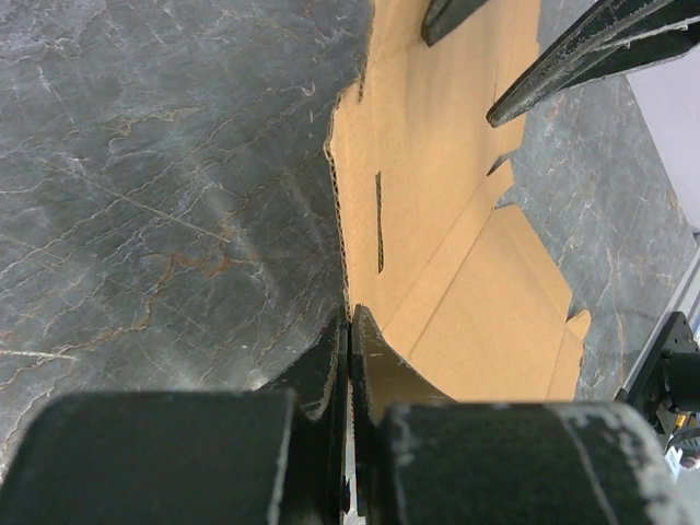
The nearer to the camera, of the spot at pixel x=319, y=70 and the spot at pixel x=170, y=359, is the spot at pixel x=170, y=359.
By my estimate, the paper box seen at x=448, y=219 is 0.276m from the camera.
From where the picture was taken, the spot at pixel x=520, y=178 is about 0.397m away.
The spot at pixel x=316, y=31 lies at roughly 0.293m from the camera.
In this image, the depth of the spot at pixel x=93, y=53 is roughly 0.211m.
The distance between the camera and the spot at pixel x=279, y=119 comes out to 0.264m.
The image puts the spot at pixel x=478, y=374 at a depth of 0.303m.
